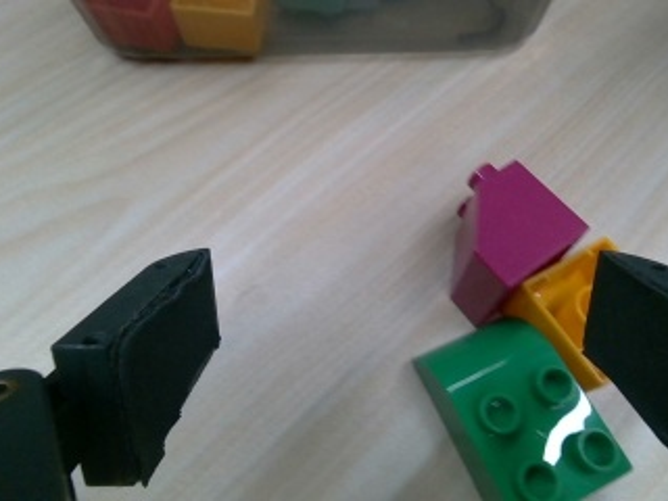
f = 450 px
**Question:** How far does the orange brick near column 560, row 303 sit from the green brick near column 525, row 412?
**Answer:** A straight line from the green brick near column 525, row 412 to the orange brick near column 560, row 303 would be 0.034 m long.

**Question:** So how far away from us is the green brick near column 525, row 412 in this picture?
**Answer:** The distance from the camera to the green brick near column 525, row 412 is 0.106 m.

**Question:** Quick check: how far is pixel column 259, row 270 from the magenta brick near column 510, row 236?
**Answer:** As the crow flies, pixel column 259, row 270 to the magenta brick near column 510, row 236 is 0.080 m.

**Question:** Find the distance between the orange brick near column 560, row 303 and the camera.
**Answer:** The depth of the orange brick near column 560, row 303 is 0.123 m.

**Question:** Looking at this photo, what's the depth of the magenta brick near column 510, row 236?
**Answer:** The camera is separated from the magenta brick near column 510, row 236 by 0.120 m.

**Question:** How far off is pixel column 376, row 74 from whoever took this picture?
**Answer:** Pixel column 376, row 74 sits 0.196 m from the camera.

